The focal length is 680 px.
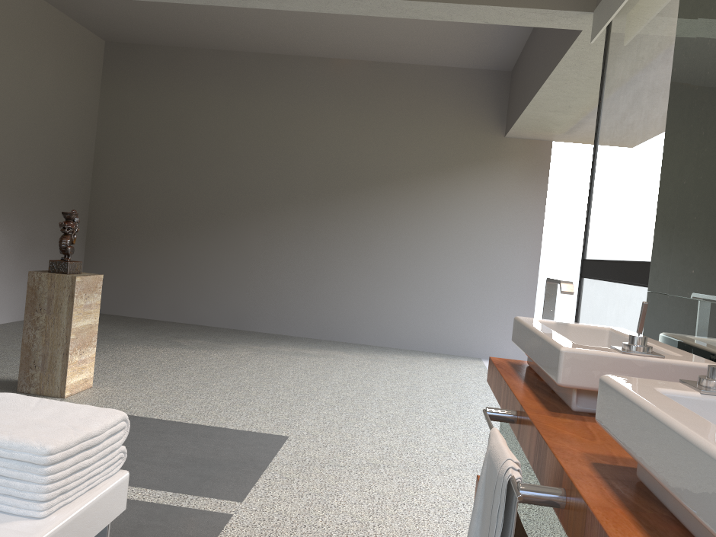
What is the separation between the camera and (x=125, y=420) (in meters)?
1.44

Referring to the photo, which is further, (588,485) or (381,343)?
(381,343)

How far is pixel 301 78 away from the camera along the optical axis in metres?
7.19

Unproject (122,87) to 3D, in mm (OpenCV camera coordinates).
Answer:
(-2599, -1990, 7376)

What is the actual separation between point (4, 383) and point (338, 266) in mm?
3779

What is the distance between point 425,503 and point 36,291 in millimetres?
2484

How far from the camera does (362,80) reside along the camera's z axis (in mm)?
7132

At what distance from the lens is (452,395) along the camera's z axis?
5.04 metres

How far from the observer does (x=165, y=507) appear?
249 cm

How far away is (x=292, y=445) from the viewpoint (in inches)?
134

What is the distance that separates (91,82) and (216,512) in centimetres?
598

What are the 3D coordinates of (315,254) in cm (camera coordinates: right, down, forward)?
(-45, -15, 722)

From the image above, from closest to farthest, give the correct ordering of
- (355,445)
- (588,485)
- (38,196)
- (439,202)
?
(588,485) → (355,445) → (38,196) → (439,202)

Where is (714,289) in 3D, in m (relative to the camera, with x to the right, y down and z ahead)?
(0.86, 0.05, 1.64)

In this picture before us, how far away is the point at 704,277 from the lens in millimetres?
1704

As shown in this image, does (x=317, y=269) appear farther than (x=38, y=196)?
Yes

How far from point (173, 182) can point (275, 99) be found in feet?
4.72

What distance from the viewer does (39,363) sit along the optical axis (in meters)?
3.83

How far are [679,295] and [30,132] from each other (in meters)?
6.00

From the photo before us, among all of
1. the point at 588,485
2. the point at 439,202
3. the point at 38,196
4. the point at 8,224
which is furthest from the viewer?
the point at 439,202

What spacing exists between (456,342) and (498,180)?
5.71 ft

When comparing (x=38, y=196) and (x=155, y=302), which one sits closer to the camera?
(x=38, y=196)

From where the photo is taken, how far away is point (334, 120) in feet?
23.5
